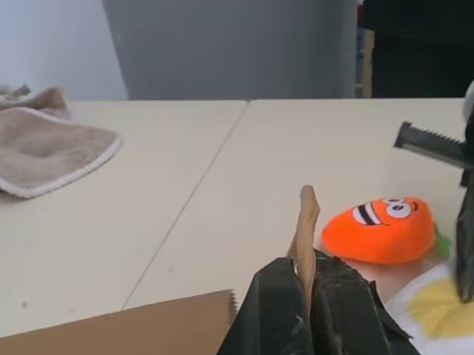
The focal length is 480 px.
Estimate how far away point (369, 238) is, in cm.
39.2
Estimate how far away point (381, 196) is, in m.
0.487
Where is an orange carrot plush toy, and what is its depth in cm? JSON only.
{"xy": [378, 229], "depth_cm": 39.0}
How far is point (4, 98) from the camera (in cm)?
68.6
